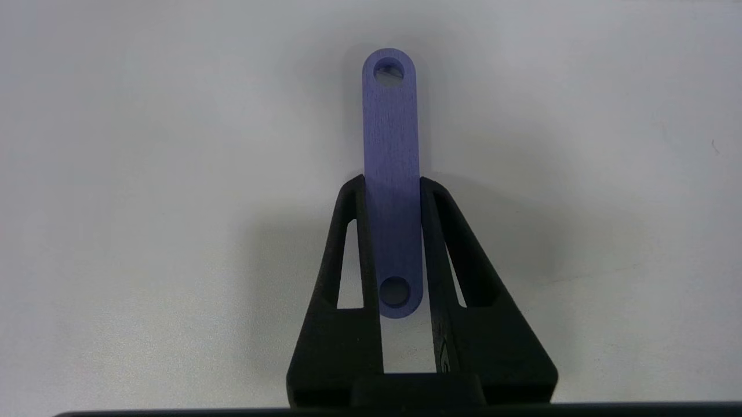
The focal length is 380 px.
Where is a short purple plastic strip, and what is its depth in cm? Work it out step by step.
Pixel: (406, 256)
Opposite edges: (388, 48), (396, 317)
Size in the image = √((396 - 388)² + (317 - 48)²) = 269 px
Real size ≈ 8.2 cm
Depth = focal length · real size / size in the image = 380 · 8.2 / 269 = 11.6 cm
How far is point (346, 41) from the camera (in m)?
0.134
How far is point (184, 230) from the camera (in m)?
0.131
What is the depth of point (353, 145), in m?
0.131
